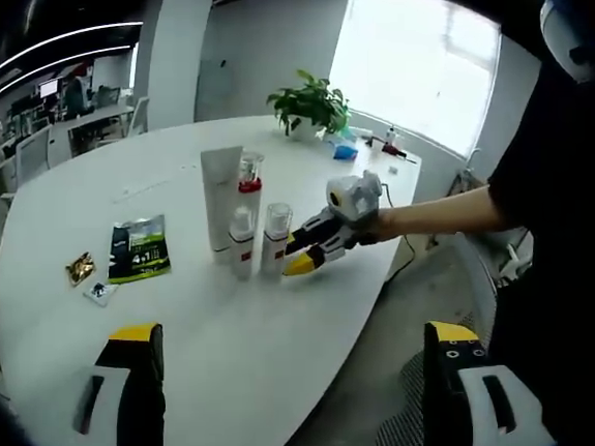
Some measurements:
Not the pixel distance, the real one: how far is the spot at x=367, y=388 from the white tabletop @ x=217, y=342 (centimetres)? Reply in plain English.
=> The Euclidean distance from the spot at x=367, y=388 to the white tabletop @ x=217, y=342 measures 20.3 cm.
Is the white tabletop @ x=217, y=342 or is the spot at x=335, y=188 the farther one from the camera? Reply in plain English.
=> Comparing the white tabletop @ x=217, y=342 with the spot at x=335, y=188, the object at greater depth is the spot at x=335, y=188.
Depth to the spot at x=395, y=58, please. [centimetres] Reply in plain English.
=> Looking through the camera, the spot at x=395, y=58 is about 169.2 cm away.
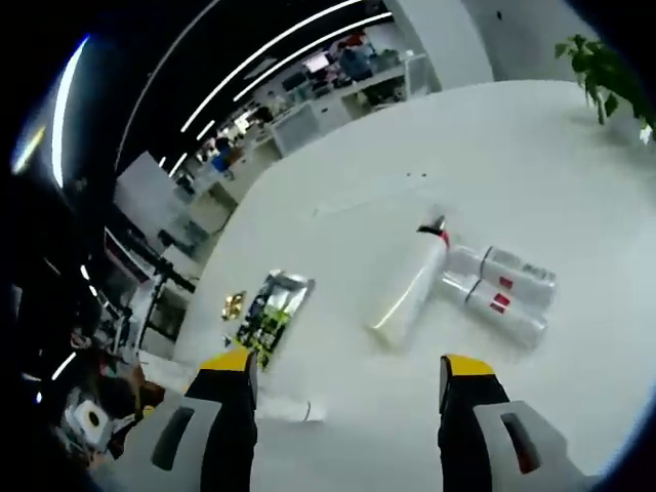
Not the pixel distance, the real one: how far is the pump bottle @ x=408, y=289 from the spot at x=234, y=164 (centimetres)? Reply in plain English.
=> The Euclidean distance from the pump bottle @ x=408, y=289 to the spot at x=234, y=164 measures 277.9 cm.
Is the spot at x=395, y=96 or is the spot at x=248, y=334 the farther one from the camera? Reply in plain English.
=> Comparing the spot at x=395, y=96 with the spot at x=248, y=334, the object at greater depth is the spot at x=395, y=96.
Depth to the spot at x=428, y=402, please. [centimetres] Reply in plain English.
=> Looking through the camera, the spot at x=428, y=402 is about 15.3 cm away.
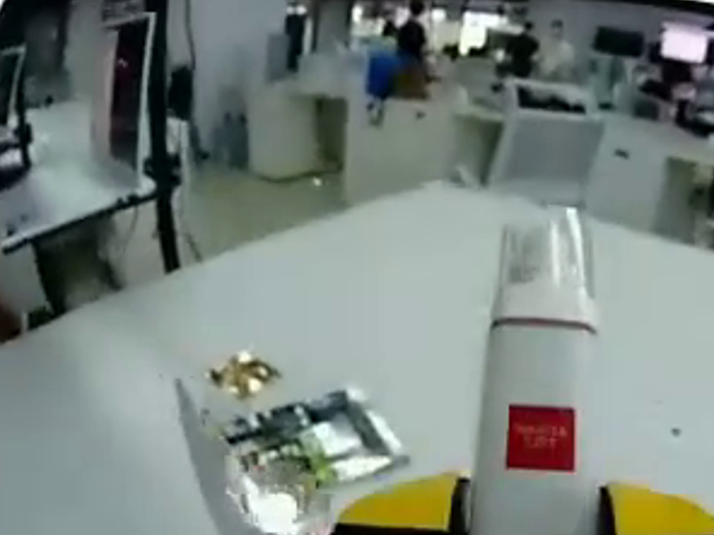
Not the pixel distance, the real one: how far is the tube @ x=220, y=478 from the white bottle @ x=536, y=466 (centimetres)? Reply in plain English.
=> The Euclidean distance from the tube @ x=220, y=478 to the white bottle @ x=536, y=466 measures 14.9 cm.
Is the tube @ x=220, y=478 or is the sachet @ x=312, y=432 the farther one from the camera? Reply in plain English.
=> Comparing the tube @ x=220, y=478 with the sachet @ x=312, y=432, the object at greater depth is the sachet.
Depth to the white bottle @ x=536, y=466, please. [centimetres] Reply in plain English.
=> Looking through the camera, the white bottle @ x=536, y=466 is about 9.6 cm away.
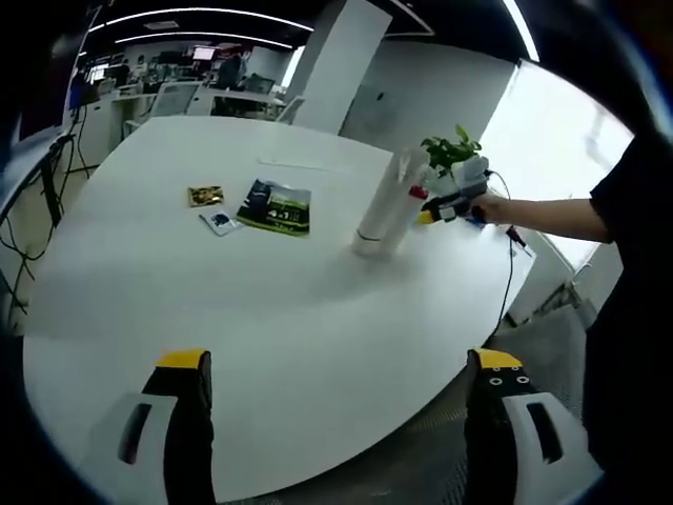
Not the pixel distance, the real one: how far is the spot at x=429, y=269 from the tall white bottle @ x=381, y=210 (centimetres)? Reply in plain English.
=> The Euclidean distance from the spot at x=429, y=269 to the tall white bottle @ x=381, y=210 measures 17.4 cm.
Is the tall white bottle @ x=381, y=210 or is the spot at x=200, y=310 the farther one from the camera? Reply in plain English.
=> Comparing the tall white bottle @ x=381, y=210 with the spot at x=200, y=310, the object at greater depth is the tall white bottle @ x=381, y=210.
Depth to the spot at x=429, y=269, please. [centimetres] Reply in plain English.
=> Looking through the camera, the spot at x=429, y=269 is about 40.3 cm away.
